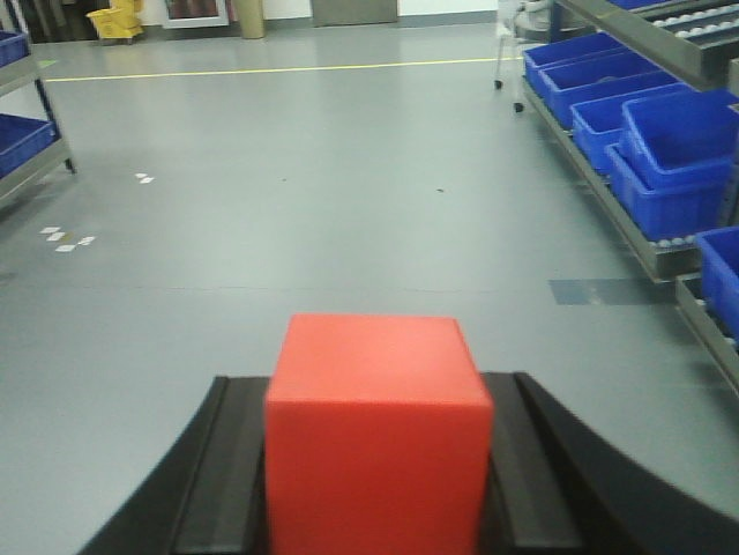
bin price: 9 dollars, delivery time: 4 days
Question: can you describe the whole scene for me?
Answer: it's an indoor workspace with a shiny grey floor and metal racks of blue plastic bins on the left and right. a red block is held between dark gripper fingers in the foreground, and a few small scraps lie on the floor. at the back there's a yellow line across the floor and something yellow near the wall.

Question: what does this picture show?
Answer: a gripper holding a red block up above a grey floor, with blue bins on racks at the sides of the room.

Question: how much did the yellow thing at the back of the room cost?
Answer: can't tell from the photo

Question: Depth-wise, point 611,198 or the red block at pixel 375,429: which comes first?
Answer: The red block at pixel 375,429.

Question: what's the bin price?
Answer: the bin price is 9 dollars.

